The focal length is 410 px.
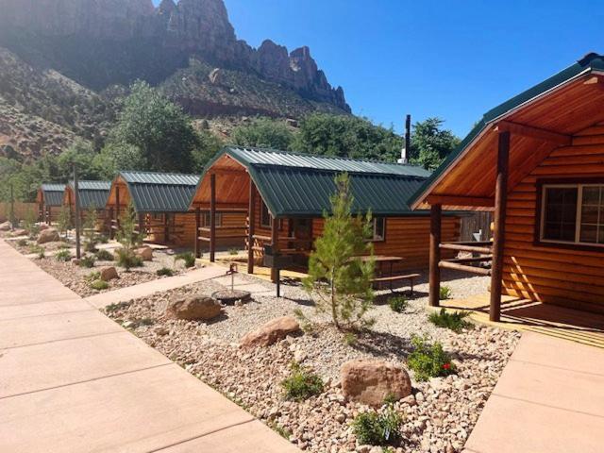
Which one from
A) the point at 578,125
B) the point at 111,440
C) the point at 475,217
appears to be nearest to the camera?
the point at 111,440

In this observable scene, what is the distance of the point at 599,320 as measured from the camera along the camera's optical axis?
23.4 feet

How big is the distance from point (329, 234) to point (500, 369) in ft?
9.57

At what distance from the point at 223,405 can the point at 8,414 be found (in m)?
2.24

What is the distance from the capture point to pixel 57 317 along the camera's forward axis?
8.28 m

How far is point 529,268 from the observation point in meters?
8.58

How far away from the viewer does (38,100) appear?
68.9m

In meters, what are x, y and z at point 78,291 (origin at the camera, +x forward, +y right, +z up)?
(10.75, -5.81, -1.68)

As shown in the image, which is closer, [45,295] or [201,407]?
[201,407]

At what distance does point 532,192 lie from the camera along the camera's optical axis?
842cm

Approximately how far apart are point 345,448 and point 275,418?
0.91m

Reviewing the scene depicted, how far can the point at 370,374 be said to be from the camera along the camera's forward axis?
4695 millimetres

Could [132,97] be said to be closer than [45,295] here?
No

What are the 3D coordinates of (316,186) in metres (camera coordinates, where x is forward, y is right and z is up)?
(12.30, 0.44, 1.19)

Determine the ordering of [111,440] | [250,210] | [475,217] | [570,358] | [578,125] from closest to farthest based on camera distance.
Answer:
1. [111,440]
2. [570,358]
3. [578,125]
4. [250,210]
5. [475,217]

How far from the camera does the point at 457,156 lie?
24.1 ft

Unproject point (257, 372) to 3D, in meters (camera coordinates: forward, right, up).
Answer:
(5.57, -0.60, -1.97)

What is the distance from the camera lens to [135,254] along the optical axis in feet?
48.6

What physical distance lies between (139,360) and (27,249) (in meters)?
18.1

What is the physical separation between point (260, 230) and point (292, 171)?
429 centimetres

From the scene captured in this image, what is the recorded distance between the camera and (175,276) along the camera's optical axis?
1236 centimetres

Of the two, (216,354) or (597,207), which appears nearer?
(216,354)

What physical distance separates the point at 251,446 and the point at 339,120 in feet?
131
